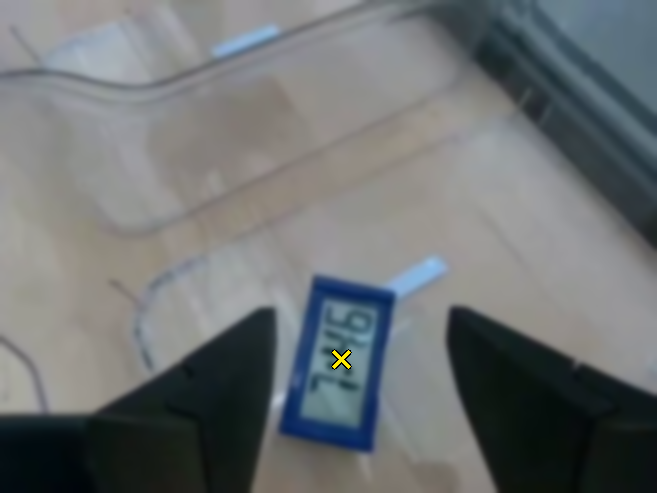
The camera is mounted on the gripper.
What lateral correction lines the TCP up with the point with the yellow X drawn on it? left by 0.2 cm
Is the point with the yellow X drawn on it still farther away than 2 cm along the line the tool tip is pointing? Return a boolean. true
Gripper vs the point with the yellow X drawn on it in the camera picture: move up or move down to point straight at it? down
